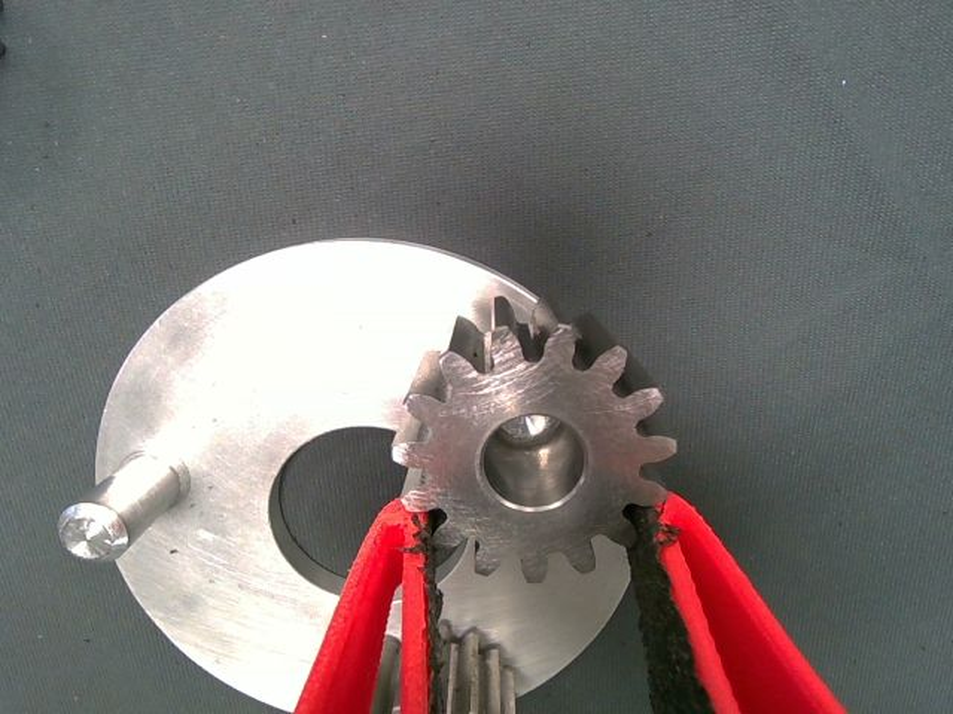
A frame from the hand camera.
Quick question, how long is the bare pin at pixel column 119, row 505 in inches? 1.1 inches
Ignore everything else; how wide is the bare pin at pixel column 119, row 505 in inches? 0.5 inches
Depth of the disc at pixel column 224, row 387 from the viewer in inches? 5.2 inches
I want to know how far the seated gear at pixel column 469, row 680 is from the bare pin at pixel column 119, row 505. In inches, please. 3.5 inches
